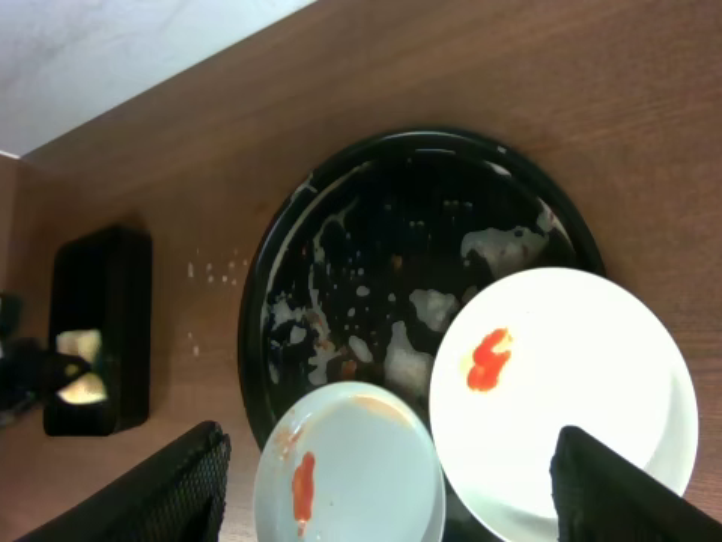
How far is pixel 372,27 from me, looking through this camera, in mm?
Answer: 508 millimeters
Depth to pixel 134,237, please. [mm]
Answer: 655 millimeters
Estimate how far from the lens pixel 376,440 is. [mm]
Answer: 421 millimeters
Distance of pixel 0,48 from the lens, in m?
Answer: 0.661 meters
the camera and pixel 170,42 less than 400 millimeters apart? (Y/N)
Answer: N
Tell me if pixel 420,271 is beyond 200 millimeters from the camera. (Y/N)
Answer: Y
